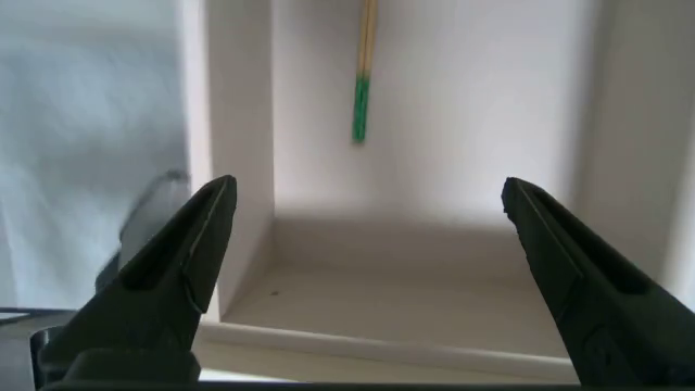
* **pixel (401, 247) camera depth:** 43.3 centimeters
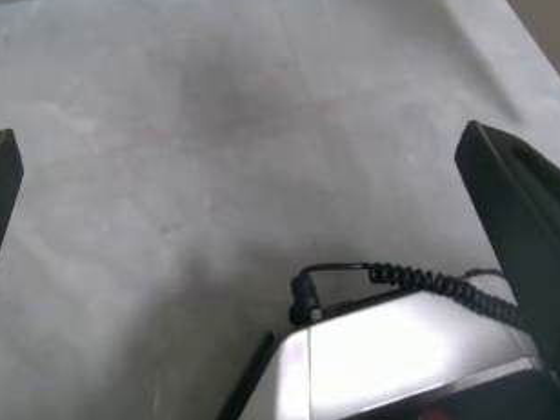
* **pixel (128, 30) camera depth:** 86.4 centimeters
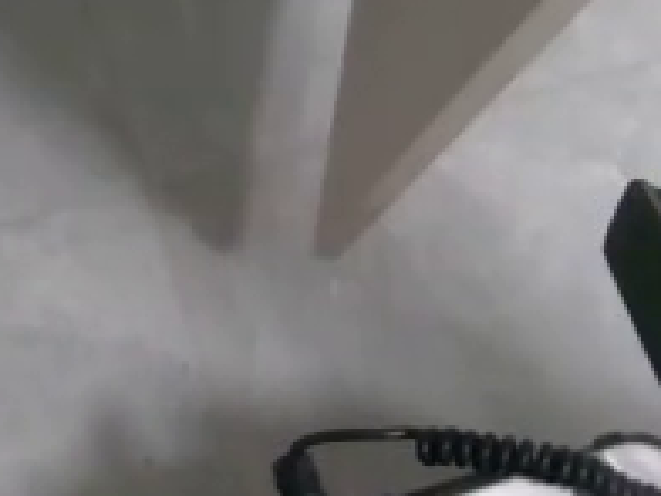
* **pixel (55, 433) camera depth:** 77.7 centimeters
